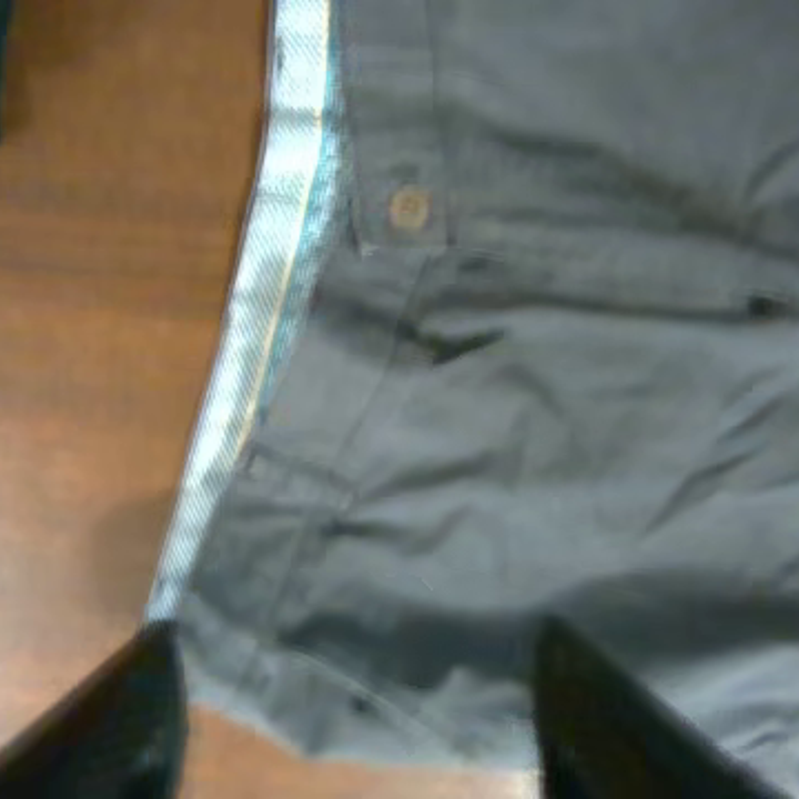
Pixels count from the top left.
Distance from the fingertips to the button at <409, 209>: 21.3 centimetres.
